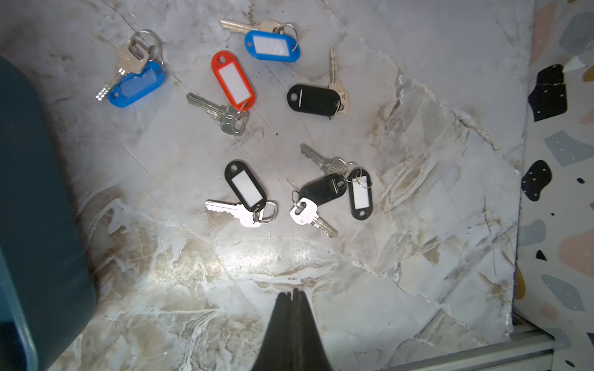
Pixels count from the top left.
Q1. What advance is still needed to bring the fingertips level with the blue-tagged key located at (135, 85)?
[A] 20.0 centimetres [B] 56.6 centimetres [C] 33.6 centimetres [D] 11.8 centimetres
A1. [D] 11.8 centimetres

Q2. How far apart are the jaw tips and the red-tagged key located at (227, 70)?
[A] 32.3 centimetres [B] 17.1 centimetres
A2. [B] 17.1 centimetres

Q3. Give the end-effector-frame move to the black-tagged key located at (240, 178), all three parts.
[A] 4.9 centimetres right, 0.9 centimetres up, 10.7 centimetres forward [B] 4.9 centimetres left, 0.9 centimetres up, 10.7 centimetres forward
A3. [B] 4.9 centimetres left, 0.9 centimetres up, 10.7 centimetres forward

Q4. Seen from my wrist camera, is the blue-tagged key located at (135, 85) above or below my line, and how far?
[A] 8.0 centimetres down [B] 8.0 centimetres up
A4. [B] 8.0 centimetres up

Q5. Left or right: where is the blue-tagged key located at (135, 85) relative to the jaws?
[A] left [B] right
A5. [A] left

